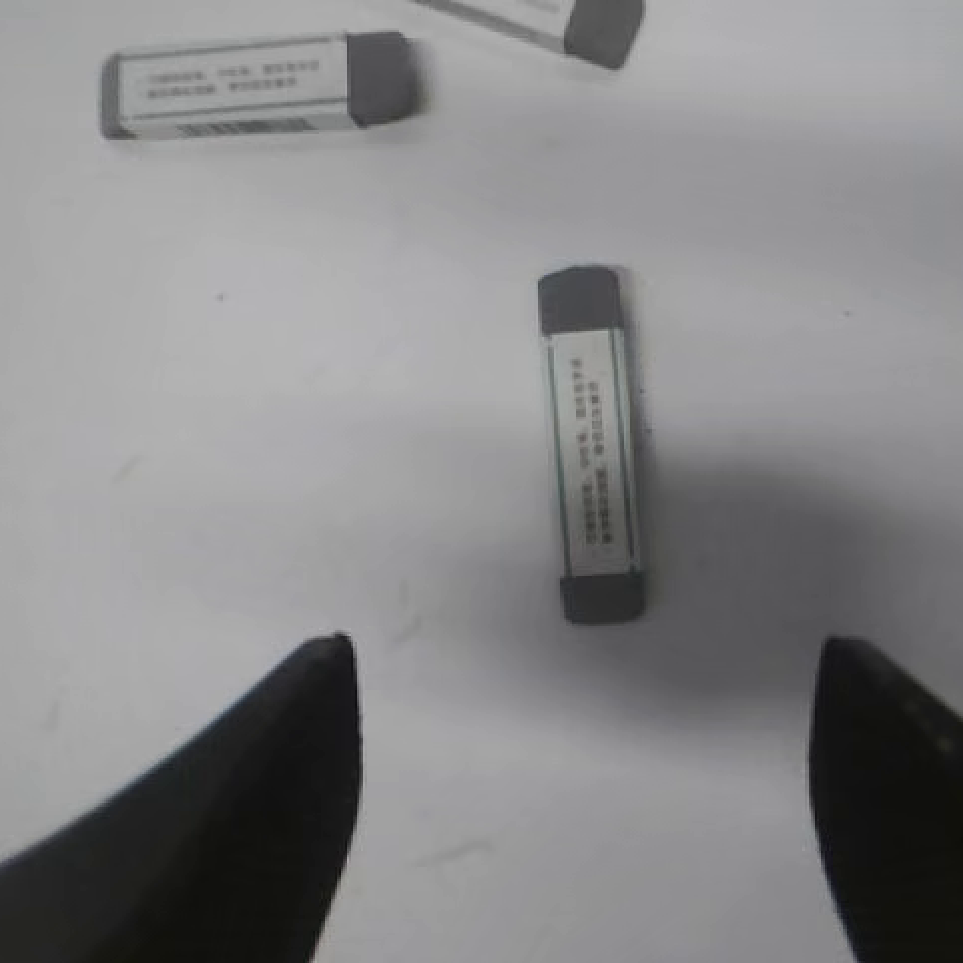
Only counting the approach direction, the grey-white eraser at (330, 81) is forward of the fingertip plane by 102 mm.
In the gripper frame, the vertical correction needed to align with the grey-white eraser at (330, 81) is 70 mm up.
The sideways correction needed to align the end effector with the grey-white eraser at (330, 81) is 47 mm to the left.
